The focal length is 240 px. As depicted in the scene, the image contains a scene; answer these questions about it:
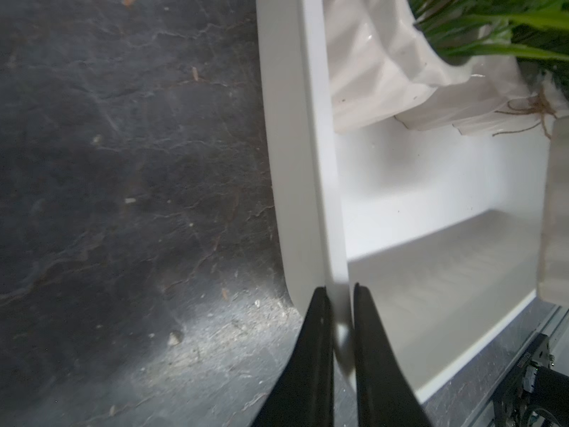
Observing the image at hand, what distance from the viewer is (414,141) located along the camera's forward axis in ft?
0.658

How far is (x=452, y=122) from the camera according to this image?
176mm

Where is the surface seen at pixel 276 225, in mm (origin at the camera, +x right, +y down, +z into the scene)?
(-5, 7, 159)

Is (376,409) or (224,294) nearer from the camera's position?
(376,409)

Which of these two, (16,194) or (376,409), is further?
(16,194)

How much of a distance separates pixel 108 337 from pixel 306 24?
0.140 metres

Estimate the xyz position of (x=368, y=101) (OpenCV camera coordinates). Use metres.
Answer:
(0.045, -0.056, 0.126)

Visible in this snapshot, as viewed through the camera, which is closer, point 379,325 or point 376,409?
point 376,409

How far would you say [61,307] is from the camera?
0.099 m

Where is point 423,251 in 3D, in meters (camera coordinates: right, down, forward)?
(0.115, 0.029, 0.195)

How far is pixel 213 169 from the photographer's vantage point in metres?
0.135

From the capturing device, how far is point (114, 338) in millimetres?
108

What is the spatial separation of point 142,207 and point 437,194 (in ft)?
0.767

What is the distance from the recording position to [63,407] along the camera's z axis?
0.323 ft

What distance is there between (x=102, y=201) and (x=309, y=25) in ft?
0.352

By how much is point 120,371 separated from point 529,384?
1.669 ft

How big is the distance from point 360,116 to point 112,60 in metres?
0.130

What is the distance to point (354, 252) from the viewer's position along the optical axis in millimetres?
178

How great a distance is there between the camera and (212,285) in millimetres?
134

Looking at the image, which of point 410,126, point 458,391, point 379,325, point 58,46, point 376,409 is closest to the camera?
point 376,409

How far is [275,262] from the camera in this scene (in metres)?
0.158

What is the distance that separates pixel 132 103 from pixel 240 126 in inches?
2.20

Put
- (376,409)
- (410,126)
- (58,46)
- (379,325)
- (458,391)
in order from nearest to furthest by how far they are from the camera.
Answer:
(376,409)
(379,325)
(58,46)
(410,126)
(458,391)
